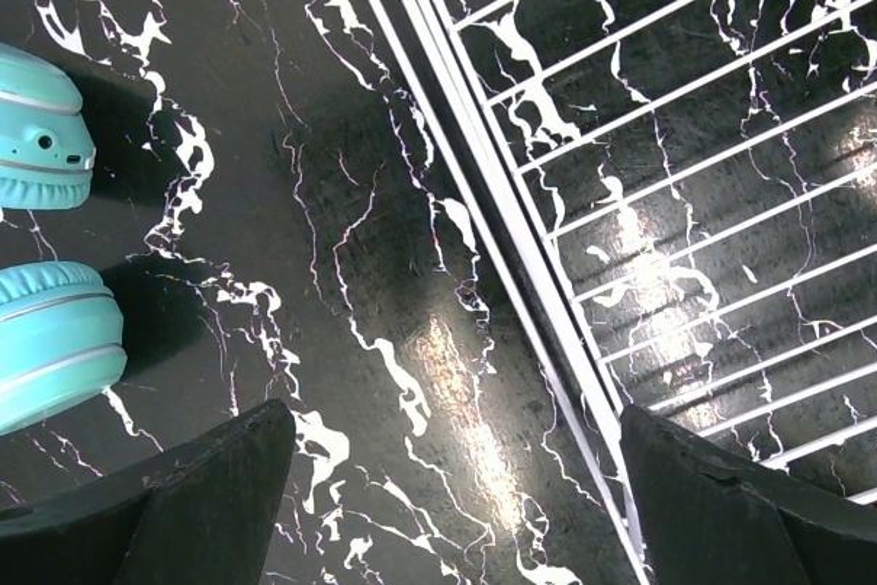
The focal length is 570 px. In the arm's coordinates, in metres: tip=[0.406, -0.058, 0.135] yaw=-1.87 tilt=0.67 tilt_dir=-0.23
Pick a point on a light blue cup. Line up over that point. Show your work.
Light blue cup: at (47, 147)
Going straight down, the gripper lands at: (475, 331)
Offset right in the image ≈ -0.160 m
Offset up in the image ≈ 0.076 m
Image right, in the arm's axes = (cos(yaw), sin(yaw)) = (cos(-1.87), sin(-1.87)) = (-0.295, -0.956)
Image up, in the arm's axes = (-sin(yaw), cos(yaw)) = (0.956, -0.295)
Move = offset right × image right + offset up × image up = -0.160 × (-0.295, -0.956) + 0.076 × (0.956, -0.295) = (0.120, 0.131) m
New position = tip + move = (0.406, -0.058) + (0.120, 0.131) = (0.526, 0.073) m
Distance to move = √(0.120² + 0.131²) = 0.178 m
Lined up to begin with (within 0.02 m)? 0.178 ≥ 0.02, so no
